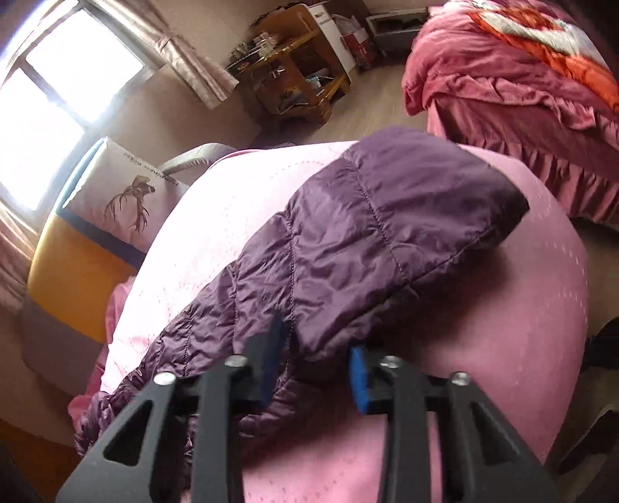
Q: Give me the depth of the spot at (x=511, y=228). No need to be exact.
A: 8 centimetres
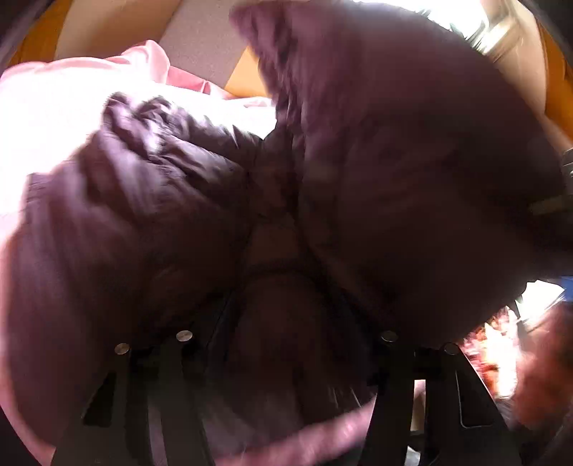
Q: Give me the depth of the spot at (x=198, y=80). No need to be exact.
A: 67 centimetres
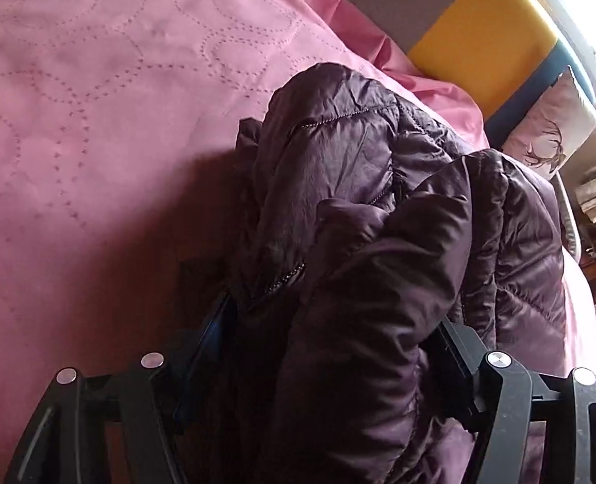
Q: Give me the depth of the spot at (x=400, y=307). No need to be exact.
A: 8 centimetres
